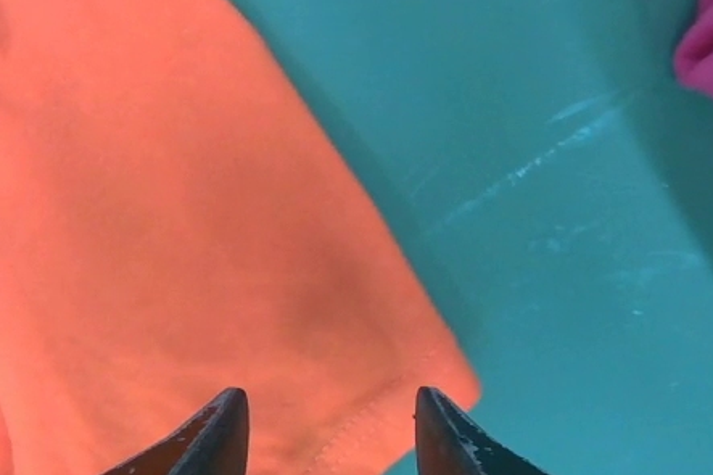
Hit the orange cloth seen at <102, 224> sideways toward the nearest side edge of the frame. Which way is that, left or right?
left

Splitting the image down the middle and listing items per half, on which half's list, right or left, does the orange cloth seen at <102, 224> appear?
left

